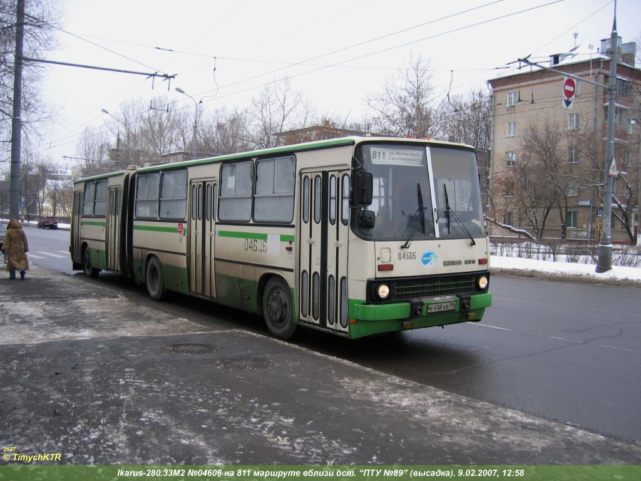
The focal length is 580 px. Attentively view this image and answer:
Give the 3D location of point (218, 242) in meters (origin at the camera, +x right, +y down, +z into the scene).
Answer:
(-1.81, 0.04, 10.18)

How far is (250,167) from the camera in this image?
9.48 meters

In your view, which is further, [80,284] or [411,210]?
[80,284]

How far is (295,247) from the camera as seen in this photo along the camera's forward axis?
817 cm

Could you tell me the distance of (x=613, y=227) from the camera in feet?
165

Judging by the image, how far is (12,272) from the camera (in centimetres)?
1518

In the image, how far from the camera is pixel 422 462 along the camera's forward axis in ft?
13.1

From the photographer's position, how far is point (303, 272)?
26.3 ft

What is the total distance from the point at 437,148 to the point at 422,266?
64.9 inches

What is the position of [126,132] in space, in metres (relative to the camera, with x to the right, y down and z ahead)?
(-19.11, -10.65, 56.72)

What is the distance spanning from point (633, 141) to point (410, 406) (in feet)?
177

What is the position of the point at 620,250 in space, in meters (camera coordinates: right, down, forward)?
(14.73, 0.48, 28.28)

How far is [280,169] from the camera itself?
870cm

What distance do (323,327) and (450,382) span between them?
1857mm

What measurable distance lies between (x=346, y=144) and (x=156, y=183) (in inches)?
261

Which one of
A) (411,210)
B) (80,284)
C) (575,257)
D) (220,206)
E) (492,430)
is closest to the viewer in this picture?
(492,430)

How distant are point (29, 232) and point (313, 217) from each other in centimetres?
5399

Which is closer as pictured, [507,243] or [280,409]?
[280,409]

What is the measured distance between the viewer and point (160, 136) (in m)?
54.4

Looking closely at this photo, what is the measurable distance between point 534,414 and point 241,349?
3.59 m

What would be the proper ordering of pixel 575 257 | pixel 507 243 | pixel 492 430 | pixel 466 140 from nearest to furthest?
pixel 492 430 → pixel 575 257 → pixel 507 243 → pixel 466 140

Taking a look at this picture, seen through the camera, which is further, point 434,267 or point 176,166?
point 176,166

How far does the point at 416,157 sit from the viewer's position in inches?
296
